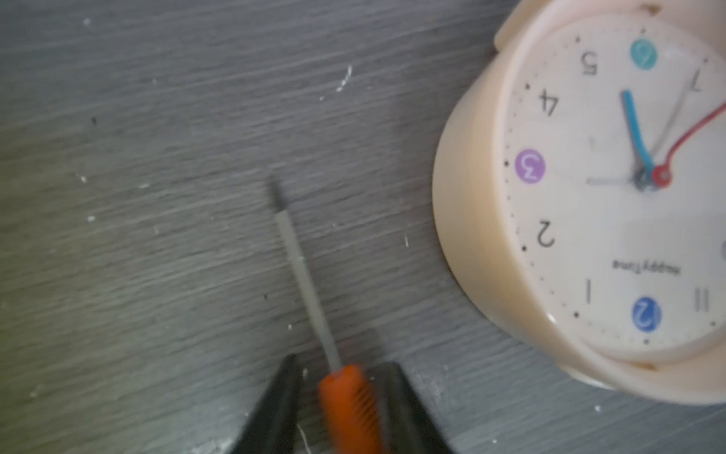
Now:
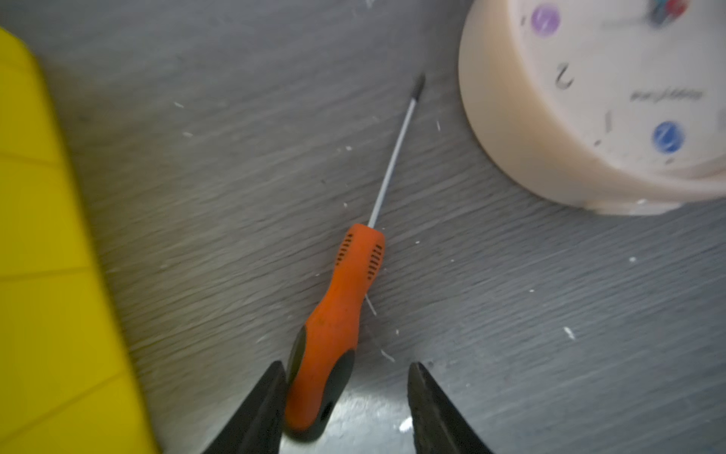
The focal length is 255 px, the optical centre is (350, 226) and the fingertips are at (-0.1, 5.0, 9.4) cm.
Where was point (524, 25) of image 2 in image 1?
[507, 167]
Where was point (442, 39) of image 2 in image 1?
[419, 143]
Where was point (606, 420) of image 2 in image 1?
out of view
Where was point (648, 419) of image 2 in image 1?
out of view
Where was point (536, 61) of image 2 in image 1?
[516, 211]
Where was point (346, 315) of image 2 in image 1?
out of view
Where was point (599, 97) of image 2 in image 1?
[581, 260]
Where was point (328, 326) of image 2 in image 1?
out of view
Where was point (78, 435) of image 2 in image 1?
out of view
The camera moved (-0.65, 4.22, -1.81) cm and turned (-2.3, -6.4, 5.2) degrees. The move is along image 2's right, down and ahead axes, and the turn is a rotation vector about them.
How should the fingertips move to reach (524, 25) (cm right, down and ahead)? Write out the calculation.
In image 1: (507, 167)
Lens distortion: small, but non-square pixels can throw off triangulation
Depth by eye ≈ 8.8 cm
Right of the camera ≈ 6.0 cm
Down from the camera ≈ -6.5 cm
Offset = (right, down, depth) − fingertips = (6.0, -6.5, 8.8) − (-0.1, 5.0, 9.4) = (6.1, -11.5, -0.6) cm
If I closed now, would that point be between the fingertips? no
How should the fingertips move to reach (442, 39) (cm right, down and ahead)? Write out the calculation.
In image 1: (419, 143)
Lens distortion: small, but non-square pixels can throw off triangulation
Depth by eye ≈ 11.6 cm
Right of the camera ≈ 4.2 cm
Down from the camera ≈ -8.0 cm
Offset = (right, down, depth) − fingertips = (4.2, -8.0, 11.6) − (-0.1, 5.0, 9.4) = (4.3, -13.0, 2.2) cm
If I closed now, would that point be between the fingertips? no
